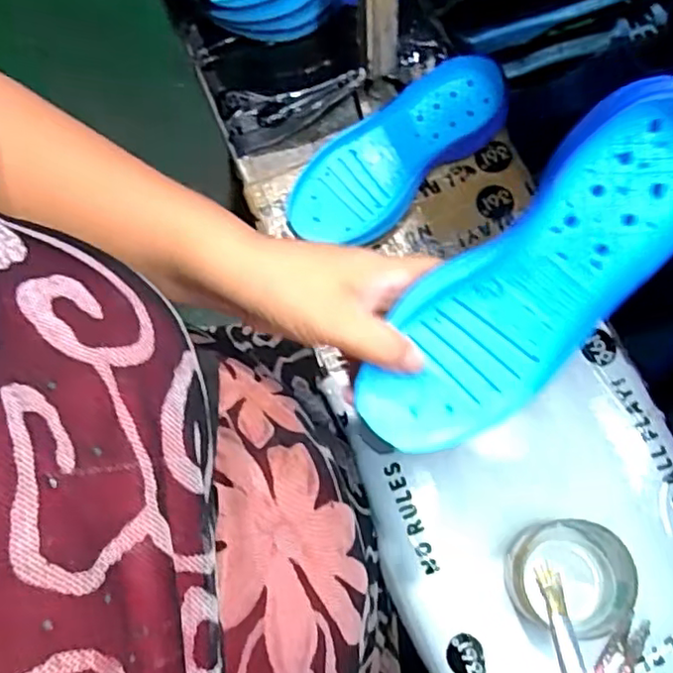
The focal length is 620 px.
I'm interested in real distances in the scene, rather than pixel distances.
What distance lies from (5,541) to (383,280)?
0.729 ft

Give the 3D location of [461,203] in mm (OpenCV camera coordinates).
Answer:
(116, -120, 576)

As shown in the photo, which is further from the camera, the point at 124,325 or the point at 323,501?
the point at 323,501

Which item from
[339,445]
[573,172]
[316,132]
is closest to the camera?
[573,172]

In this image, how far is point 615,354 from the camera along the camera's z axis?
0.510m

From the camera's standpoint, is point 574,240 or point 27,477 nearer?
point 27,477

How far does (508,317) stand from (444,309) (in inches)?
1.40

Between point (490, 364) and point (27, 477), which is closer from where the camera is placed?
point (27, 477)

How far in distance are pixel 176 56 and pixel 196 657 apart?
1.526 meters

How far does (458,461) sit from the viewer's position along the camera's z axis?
49.5 cm

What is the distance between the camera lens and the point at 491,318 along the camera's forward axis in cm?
34.1

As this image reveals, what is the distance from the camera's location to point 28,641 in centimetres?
17.8

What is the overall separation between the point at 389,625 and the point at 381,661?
1.41 inches

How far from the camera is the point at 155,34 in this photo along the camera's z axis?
1.554 metres

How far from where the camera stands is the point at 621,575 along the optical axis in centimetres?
41.5

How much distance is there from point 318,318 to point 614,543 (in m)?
0.267

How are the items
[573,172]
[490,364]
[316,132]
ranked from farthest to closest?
1. [316,132]
2. [490,364]
3. [573,172]

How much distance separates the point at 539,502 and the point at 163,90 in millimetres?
1414

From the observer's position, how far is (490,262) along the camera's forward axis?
1.089 ft

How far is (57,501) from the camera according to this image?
0.644 ft

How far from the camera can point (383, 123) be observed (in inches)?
22.61

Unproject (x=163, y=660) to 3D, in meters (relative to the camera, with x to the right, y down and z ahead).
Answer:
(-0.060, 0.112, 0.211)

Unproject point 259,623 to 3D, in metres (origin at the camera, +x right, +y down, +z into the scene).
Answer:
(-0.037, 0.140, 0.296)
